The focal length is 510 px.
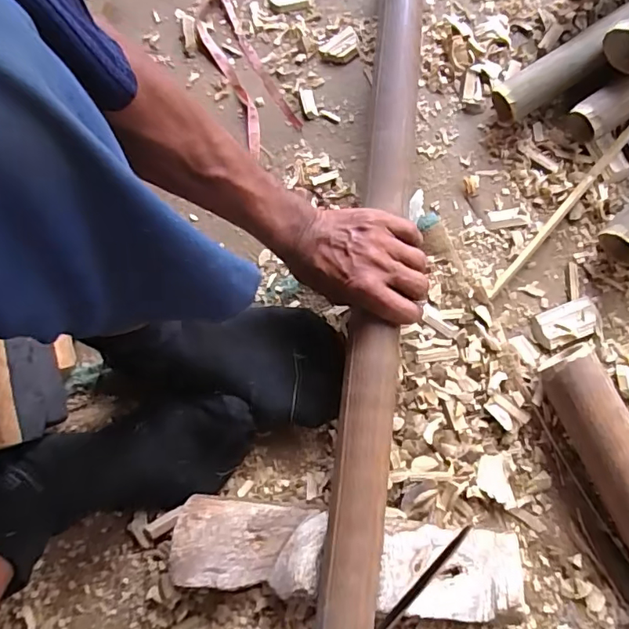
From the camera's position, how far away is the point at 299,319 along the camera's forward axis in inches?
21.09

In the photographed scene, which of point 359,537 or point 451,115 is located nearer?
point 359,537

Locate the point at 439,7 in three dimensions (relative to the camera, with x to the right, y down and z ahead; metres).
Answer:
(0.153, -0.377, 0.566)

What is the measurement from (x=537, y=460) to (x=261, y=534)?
26.9cm

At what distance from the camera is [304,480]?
0.526 meters

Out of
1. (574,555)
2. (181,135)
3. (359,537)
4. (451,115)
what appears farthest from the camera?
(451,115)

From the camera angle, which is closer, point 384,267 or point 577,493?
point 384,267

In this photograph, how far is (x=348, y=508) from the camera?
1.420ft

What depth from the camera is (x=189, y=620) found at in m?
0.532

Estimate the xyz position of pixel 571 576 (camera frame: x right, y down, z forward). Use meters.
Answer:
(0.241, 0.240, 0.479)

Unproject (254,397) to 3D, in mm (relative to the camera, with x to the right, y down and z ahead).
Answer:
(-52, 74, 498)

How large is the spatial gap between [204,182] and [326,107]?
0.796ft

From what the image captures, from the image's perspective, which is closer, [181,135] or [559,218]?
[181,135]

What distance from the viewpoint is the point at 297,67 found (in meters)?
0.582

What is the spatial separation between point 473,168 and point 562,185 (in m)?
0.099

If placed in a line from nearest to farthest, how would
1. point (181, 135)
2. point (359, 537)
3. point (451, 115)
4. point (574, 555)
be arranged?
point (181, 135) < point (359, 537) < point (574, 555) < point (451, 115)

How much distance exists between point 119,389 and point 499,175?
464 millimetres

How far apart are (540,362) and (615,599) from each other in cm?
21.8

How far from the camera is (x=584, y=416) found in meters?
0.444

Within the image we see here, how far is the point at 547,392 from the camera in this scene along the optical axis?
1.534ft

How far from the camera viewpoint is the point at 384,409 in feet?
1.480

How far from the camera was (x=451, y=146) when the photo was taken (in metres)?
0.547

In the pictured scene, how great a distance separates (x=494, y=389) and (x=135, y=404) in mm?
362
